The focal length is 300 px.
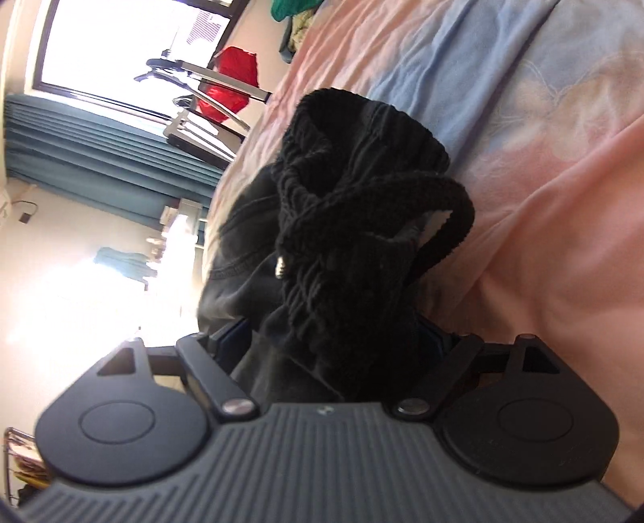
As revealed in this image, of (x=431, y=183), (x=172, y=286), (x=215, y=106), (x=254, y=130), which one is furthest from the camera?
(x=172, y=286)

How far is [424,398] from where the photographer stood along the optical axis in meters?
0.06

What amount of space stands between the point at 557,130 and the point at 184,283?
1682 millimetres

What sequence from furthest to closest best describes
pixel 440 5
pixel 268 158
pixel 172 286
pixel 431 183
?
pixel 172 286, pixel 268 158, pixel 440 5, pixel 431 183

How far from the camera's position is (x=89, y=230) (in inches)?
65.97

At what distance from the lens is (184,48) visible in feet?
4.70

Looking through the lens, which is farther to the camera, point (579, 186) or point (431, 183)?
point (579, 186)

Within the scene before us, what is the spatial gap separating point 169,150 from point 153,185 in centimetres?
32.9

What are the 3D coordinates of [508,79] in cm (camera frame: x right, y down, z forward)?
(12.5, -11.9, 15.6)

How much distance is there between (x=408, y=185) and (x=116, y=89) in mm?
2353

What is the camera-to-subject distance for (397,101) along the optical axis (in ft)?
0.87

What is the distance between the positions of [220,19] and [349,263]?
6.518ft

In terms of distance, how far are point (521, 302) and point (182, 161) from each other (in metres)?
2.04

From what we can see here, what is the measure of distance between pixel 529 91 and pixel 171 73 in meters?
1.36

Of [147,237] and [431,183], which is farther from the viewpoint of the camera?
[147,237]

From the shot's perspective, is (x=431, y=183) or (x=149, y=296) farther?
(x=149, y=296)

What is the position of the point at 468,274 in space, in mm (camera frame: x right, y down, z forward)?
(80, 14, 159)

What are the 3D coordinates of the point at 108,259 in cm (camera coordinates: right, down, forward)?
(-146.3, 6.2, 160.3)

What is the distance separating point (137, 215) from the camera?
1.96 m

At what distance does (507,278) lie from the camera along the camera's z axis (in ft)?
0.46

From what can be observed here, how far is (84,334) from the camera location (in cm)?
126.3

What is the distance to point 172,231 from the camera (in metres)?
1.68

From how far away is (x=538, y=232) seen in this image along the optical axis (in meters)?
0.13
